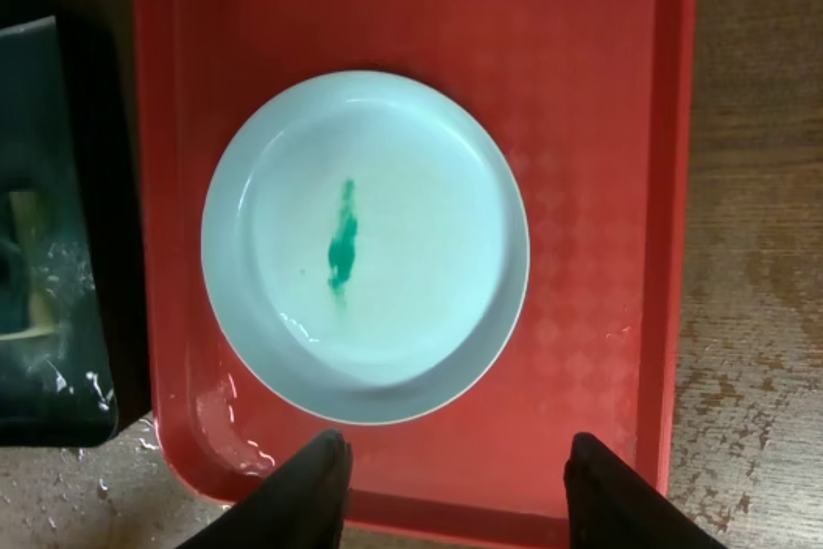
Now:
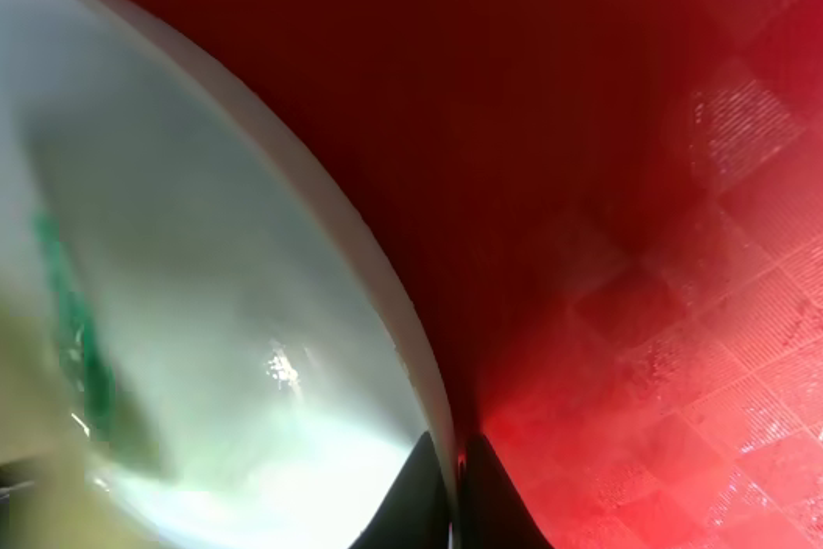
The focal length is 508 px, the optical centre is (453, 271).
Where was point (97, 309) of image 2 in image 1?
[357, 203]
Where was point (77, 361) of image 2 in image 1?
[331, 232]
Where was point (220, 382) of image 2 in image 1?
[409, 231]
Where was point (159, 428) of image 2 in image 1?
[365, 264]
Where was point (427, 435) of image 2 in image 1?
on the gripper
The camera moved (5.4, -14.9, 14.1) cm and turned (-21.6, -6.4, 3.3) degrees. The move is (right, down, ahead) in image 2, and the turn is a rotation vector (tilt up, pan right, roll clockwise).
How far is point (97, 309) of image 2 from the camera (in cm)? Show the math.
In image 1: (357, 203)
Lens distortion: small
Corrected for the turn = (357, 203) rotated by (21.6, 6.4, -3.3) degrees = (397, -5)
Shift in y = -5 - 309 = -314 px
Pixels from centre = -5 - 271 = -276 px
Depth = (focal length × move down - pixels from centre × move ahead) / shift = (508 × (-14.9) - (-276) × 14.1) / (-314) = (-7569.2 - (-3891.6)) / (-314) = -3677.6 / (-314) = 11.7 cm
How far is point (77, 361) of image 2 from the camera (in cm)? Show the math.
In image 1: (331, 232)
Lens distortion: small
Corrected for the turn = (331, 232) rotated by (21.6, 6.4, -3.3) degrees = (373, 33)
Shift in y = 33 - 361 = -328 px
Pixels from centre = 33 - 271 = -238 px
Depth = (focal length × move down - pixels from centre × move ahead) / shift = (508 × (-14.9) - (-238) × 14.1) / (-328) = (-7569.2 - (-3355.8)) / (-328) = -4213.4 / (-328) = 12.8 cm
